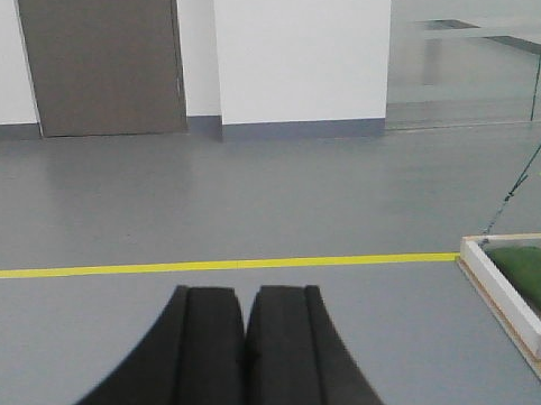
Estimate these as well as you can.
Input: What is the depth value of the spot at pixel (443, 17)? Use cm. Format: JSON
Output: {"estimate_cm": 314.9}
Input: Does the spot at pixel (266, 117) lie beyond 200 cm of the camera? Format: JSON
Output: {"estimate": true}
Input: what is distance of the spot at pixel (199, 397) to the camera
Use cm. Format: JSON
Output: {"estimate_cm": 9.3}
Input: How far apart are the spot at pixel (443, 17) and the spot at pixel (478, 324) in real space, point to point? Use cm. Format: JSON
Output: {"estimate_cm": 211.2}
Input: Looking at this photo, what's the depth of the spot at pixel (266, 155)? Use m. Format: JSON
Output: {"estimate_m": 3.017}
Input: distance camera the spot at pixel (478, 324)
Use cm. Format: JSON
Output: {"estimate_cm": 160.5}
